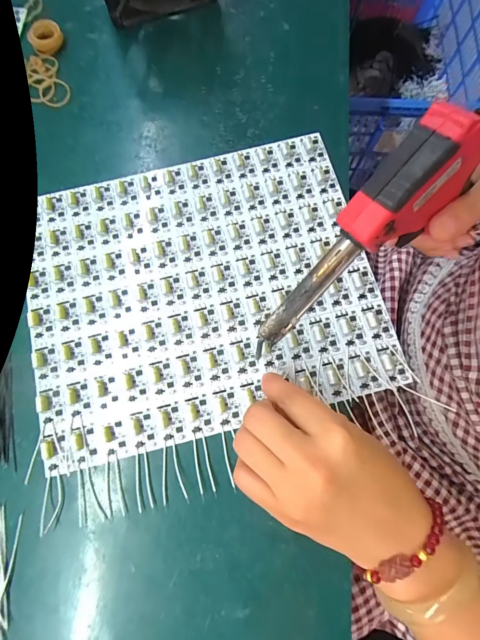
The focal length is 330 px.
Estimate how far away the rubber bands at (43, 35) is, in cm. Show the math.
Edges: (46, 18), (46, 56)
True size ≈ 3.9 cm
Size in pixels = 56 − 18 = 38 px
Depth = focal length × true size / size in pixels = 330 × 3.9 / 38 = 33.9 cm
